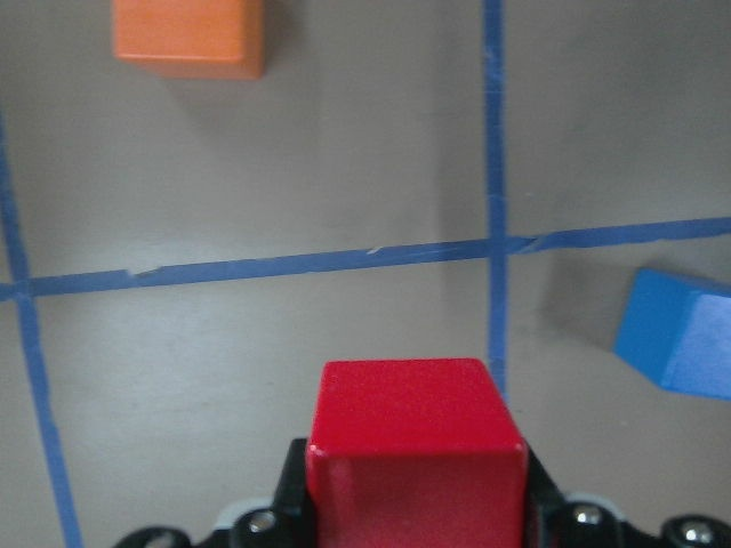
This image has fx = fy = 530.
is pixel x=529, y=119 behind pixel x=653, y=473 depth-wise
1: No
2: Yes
1
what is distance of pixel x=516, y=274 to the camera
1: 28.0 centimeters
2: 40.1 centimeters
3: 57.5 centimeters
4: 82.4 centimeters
1
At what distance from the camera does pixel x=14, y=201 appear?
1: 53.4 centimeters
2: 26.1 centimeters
2
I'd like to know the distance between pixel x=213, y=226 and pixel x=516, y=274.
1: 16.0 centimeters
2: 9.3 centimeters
1
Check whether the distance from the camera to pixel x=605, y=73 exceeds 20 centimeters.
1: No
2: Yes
2
